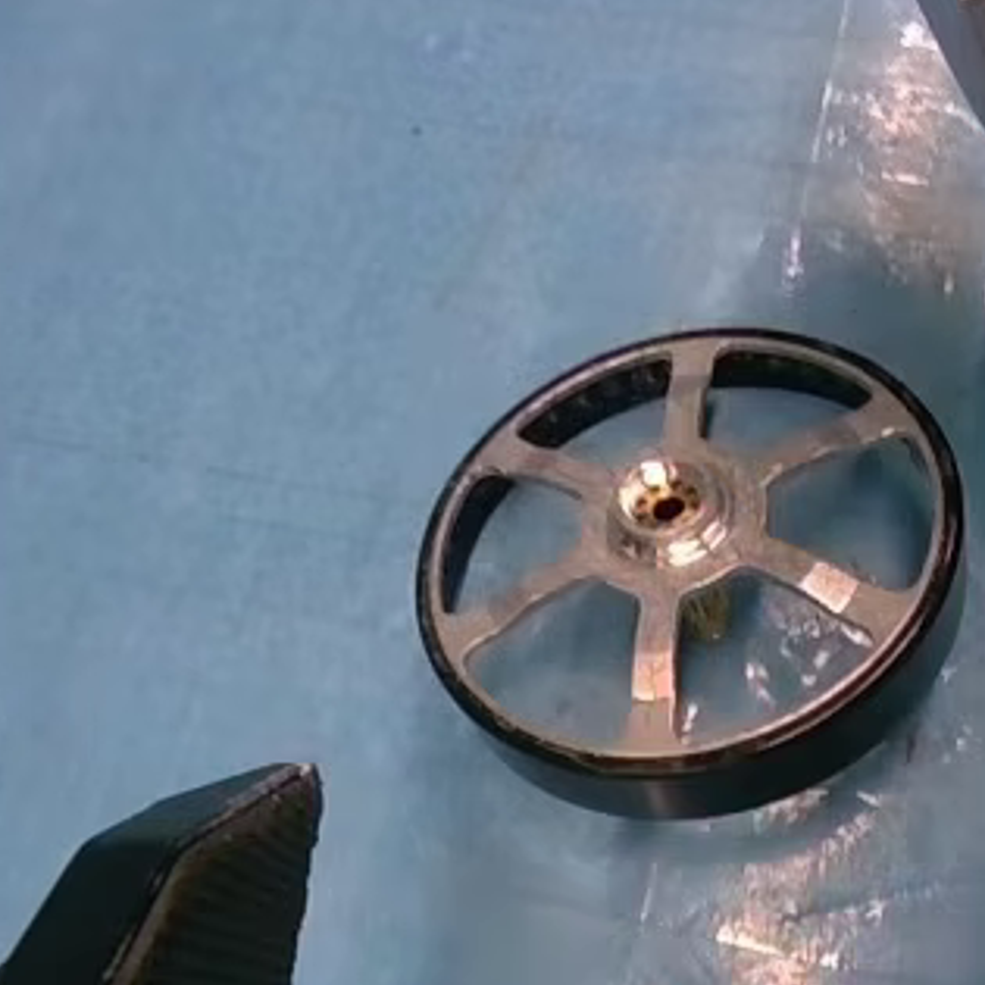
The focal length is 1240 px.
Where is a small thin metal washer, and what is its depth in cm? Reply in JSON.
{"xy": [673, 520], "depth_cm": 17.9}
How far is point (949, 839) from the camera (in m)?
0.177
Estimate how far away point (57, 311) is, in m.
0.220
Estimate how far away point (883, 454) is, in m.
0.194
